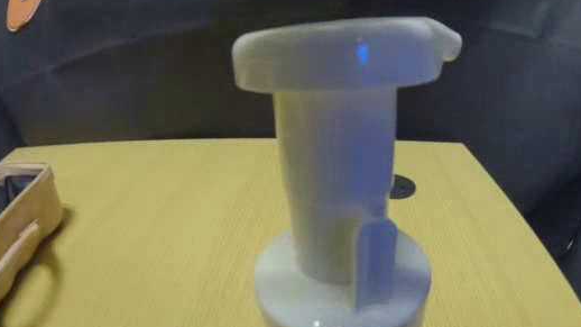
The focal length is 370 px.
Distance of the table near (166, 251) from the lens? Around 33.2 cm.
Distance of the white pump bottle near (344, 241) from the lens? Around 7.6 cm.
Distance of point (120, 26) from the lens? Around 58.5 cm.
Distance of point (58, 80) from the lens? Around 64.7 cm.
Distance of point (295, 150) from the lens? Around 7.1 cm.
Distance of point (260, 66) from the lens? Around 6.5 cm.
